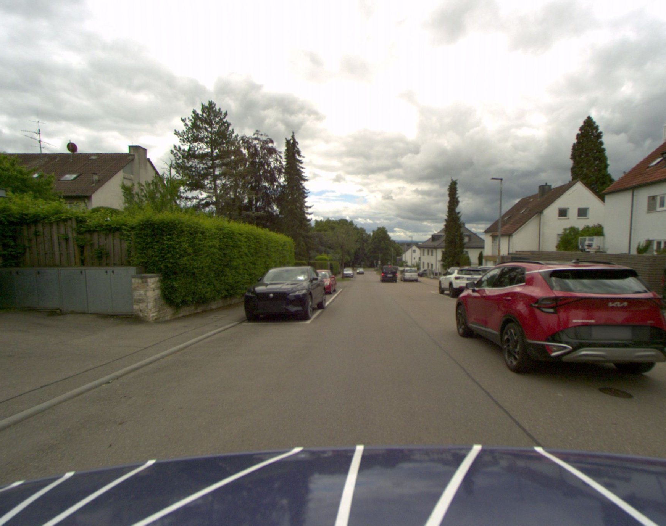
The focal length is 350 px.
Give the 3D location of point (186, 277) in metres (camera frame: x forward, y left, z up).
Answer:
(10.41, 4.15, -0.44)

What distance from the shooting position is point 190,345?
25.5 ft

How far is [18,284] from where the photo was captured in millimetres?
9723

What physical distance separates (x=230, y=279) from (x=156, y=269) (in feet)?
11.6

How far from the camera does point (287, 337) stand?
863cm

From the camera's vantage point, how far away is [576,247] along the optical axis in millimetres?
26808

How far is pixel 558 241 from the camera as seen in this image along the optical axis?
33.1m

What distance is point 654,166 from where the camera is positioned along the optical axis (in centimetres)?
2196

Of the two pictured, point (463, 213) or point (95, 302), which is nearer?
point (95, 302)

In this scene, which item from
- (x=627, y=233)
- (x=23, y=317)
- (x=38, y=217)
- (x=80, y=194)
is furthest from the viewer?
(x=80, y=194)

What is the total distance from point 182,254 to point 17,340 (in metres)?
3.82

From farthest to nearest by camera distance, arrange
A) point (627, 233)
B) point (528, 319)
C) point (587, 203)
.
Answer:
point (587, 203), point (627, 233), point (528, 319)

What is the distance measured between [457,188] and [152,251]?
1608 inches

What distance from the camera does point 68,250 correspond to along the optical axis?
10.3m

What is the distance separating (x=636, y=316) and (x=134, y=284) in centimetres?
1001

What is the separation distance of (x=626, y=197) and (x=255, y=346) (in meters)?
27.7

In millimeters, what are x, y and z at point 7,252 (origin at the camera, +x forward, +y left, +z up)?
(10239, 8781, 274)

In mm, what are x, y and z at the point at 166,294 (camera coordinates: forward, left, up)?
(9842, 4466, -876)

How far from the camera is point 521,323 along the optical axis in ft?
14.7

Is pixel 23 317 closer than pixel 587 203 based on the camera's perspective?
Yes

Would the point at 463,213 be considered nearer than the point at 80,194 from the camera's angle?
No

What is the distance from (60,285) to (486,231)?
48.1 m

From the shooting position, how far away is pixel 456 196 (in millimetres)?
43390
